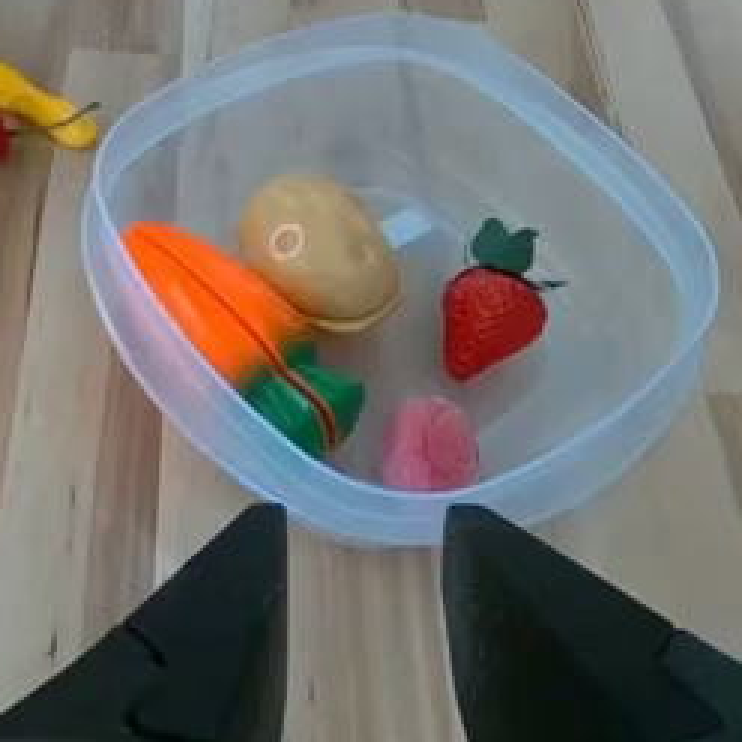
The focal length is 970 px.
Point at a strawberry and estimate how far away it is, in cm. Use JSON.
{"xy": [489, 303], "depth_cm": 29.0}
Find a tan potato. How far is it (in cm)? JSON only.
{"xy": [318, 252], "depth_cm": 28.3}
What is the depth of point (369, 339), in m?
0.320
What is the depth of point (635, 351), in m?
0.329
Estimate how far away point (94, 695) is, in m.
0.064
